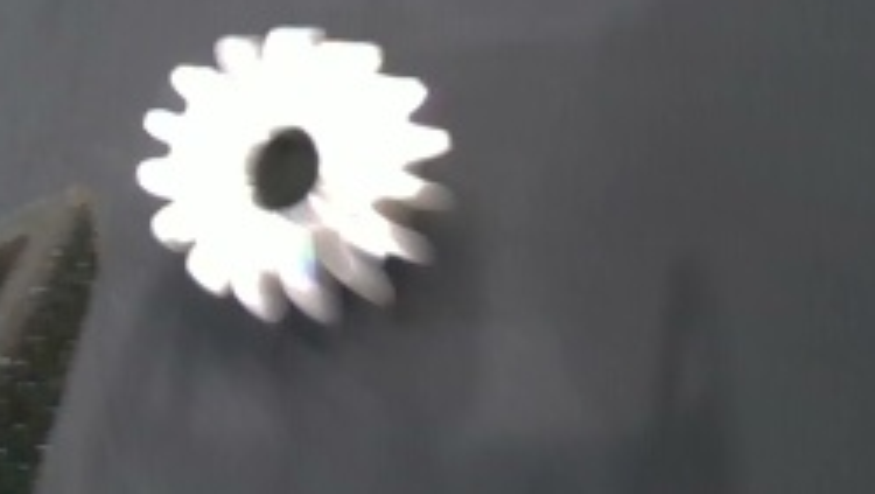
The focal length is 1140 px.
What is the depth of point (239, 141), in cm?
19.4
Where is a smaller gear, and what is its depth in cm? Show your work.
Pixel: (288, 183)
Opposite edges: (138, 175), (418, 175)
Size in pixels = 418 − 138 = 280 px
Actual size ≈ 4.8 cm
Depth = focal length × actual size ÷ size in pixels = 1140 × 4.8 ÷ 280 = 19.5 cm
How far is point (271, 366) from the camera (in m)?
0.22
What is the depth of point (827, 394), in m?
0.23
